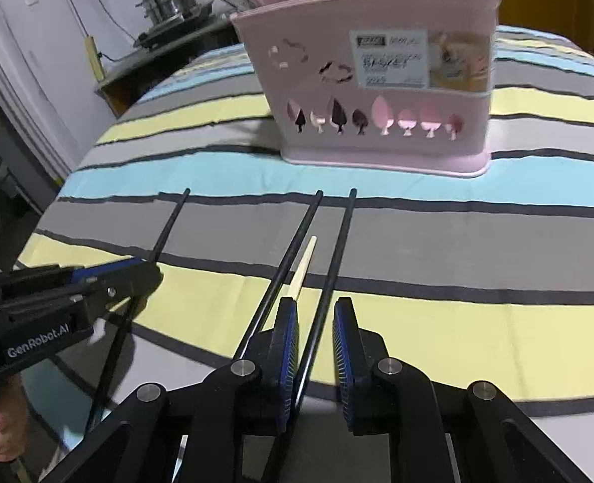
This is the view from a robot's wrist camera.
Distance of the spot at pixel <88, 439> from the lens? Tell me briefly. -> About 4.9 cm.
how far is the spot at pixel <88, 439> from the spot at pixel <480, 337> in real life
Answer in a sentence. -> That's roughly 14.0 cm.
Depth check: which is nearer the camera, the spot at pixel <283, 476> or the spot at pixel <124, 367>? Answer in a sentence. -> I'd say the spot at pixel <283, 476>.
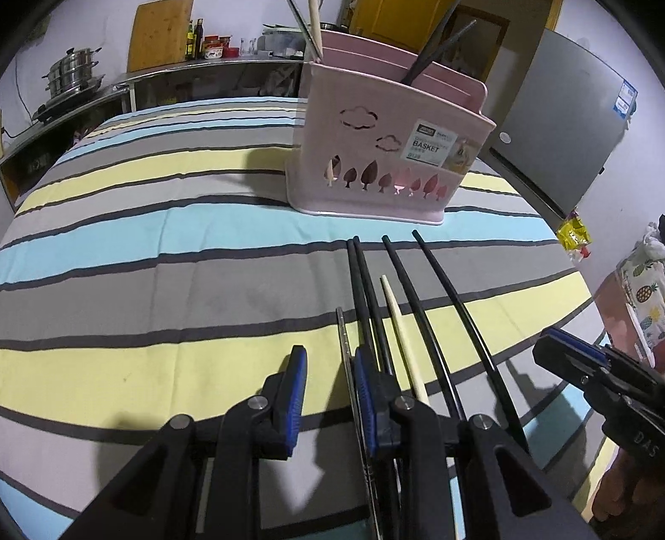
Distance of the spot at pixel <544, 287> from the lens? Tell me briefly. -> About 21.1 cm.
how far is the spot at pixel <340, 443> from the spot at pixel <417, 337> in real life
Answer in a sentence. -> That's roughly 7.6 cm.
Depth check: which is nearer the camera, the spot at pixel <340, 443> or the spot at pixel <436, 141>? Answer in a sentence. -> I'd say the spot at pixel <340, 443>.
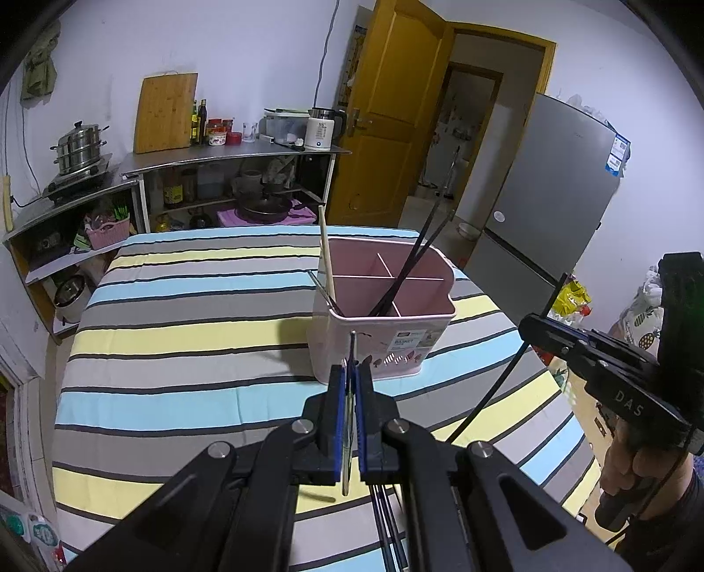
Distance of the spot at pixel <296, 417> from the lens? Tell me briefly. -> About 26.7 cm.
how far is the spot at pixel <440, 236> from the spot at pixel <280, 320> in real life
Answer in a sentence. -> That's roughly 248.3 cm.
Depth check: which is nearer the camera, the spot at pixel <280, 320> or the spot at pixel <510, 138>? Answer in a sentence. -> I'd say the spot at pixel <280, 320>.
